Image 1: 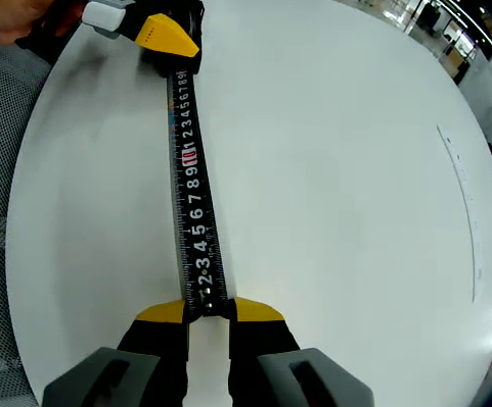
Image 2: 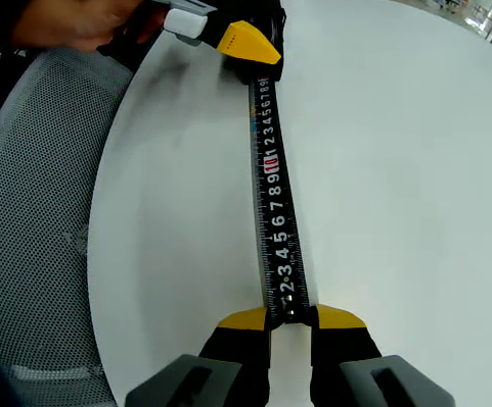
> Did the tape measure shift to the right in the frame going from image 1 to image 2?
yes
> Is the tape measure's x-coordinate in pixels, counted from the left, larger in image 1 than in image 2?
no
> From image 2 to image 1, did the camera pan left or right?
right
